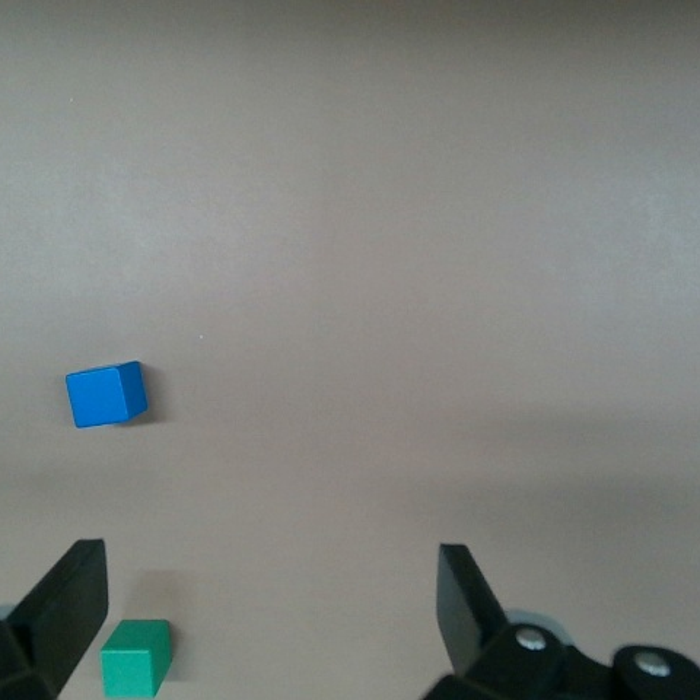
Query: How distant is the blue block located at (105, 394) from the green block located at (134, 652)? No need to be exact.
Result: Roughly 244 mm
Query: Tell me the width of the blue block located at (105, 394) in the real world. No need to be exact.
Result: Roughly 64 mm
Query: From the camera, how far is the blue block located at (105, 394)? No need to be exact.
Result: Roughly 491 mm
